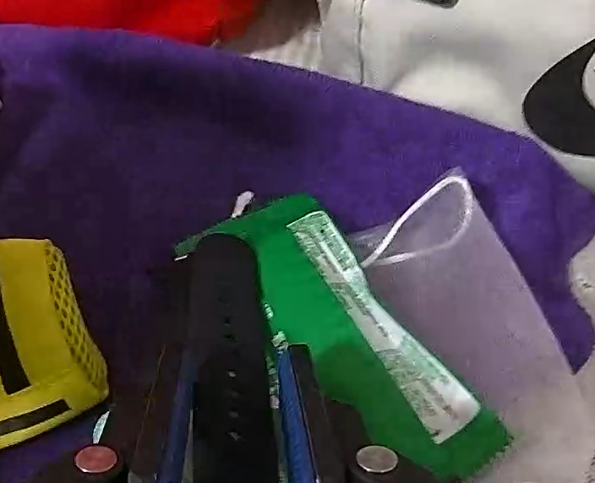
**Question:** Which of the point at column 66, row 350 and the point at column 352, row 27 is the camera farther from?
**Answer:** The point at column 352, row 27.

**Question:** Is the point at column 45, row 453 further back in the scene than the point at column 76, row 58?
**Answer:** No.

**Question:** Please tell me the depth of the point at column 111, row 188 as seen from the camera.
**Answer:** Approximately 20.5 cm.

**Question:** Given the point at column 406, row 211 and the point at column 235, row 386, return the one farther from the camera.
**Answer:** The point at column 406, row 211.

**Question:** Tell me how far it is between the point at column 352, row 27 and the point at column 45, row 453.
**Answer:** Approximately 18.9 cm.

